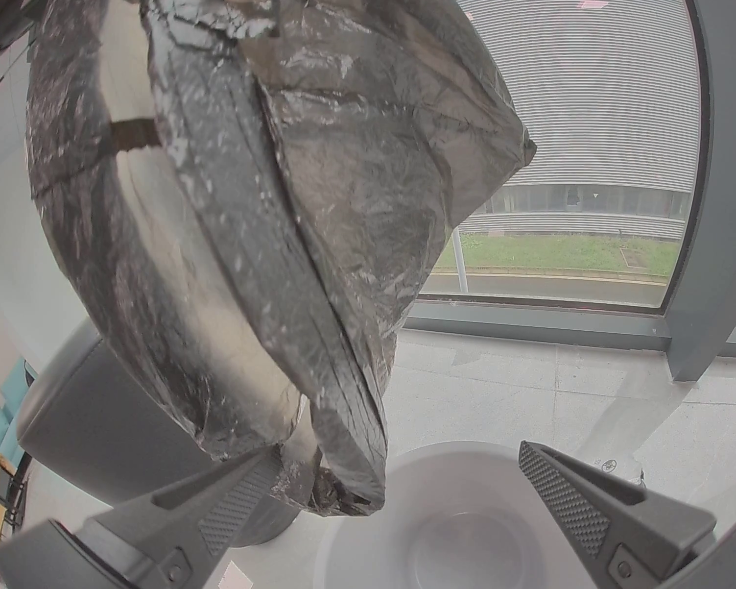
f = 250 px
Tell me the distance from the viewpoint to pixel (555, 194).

0.391 meters.

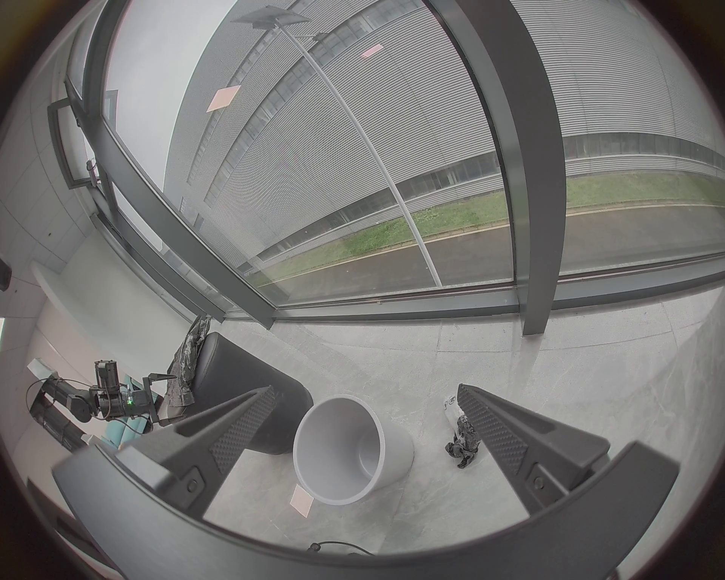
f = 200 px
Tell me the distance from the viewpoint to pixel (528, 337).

0.449 meters.

